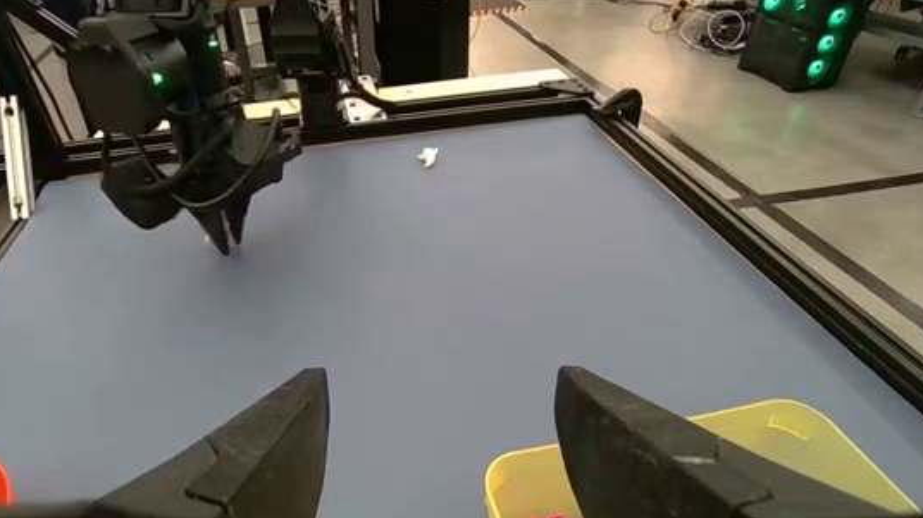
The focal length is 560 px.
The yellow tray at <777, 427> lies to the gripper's right.
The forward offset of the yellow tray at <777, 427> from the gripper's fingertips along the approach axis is 16.9cm.
